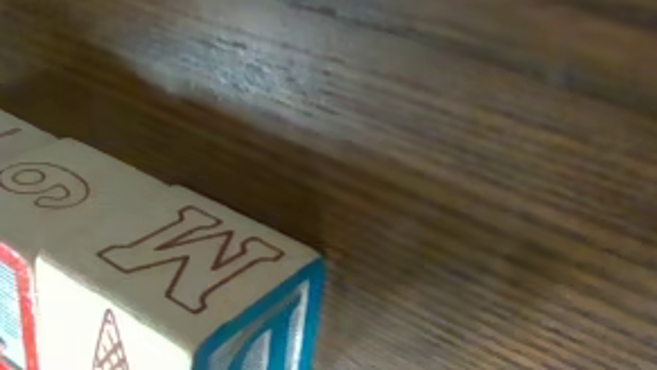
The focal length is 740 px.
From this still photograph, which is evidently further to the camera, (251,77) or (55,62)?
(55,62)

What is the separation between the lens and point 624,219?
0.284 feet

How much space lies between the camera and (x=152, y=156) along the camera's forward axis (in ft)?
0.42

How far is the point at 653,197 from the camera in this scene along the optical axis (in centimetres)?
8.4

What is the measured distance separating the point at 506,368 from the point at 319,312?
3.1 cm

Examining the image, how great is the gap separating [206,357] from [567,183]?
0.161 ft

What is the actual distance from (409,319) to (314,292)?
0.050 ft

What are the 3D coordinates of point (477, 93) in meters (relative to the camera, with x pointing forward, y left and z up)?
(0.091, -0.018, 0.011)

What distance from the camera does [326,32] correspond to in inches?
3.93

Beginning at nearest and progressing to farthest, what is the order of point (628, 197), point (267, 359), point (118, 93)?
1. point (628, 197)
2. point (267, 359)
3. point (118, 93)

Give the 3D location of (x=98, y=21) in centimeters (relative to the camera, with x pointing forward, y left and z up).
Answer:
(12.4, 4.0, 2.8)

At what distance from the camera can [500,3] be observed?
86 mm

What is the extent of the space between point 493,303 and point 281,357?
3.2cm

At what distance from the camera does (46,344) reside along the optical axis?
10.8 cm

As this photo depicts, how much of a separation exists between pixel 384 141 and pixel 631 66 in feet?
0.11

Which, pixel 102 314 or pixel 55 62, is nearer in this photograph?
pixel 102 314

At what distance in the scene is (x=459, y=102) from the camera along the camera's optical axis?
0.09 meters

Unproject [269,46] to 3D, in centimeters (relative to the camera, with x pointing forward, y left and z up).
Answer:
(10.6, 0.9, 2.0)

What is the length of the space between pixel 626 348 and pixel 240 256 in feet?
0.17

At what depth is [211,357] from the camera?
94mm

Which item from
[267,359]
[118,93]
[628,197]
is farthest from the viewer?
[118,93]

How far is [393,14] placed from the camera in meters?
0.09

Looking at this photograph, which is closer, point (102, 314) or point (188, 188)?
point (102, 314)
